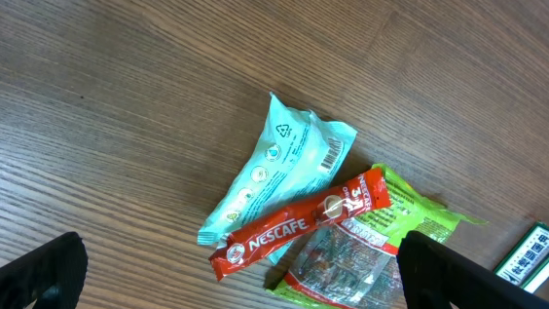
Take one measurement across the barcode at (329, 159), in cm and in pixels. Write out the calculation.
Actual size ≈ 2.5 cm
Edge pixels: (326, 171), (336, 140)
Size in pixels = √((336 - 326)² + (171 - 140)²) = 33 px
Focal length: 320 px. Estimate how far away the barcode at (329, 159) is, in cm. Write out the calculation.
Distance from the camera = focal length × actual size / size in pixels = 320 × 2.5 / 33 = 24.2 cm
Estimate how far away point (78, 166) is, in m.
0.226
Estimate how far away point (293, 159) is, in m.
0.227
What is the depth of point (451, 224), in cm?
29.9
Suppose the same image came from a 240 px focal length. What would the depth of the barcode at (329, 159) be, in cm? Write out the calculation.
Distance from the camera = focal length × actual size / size in pixels = 240 × 2.5 / 33 = 18.2 cm
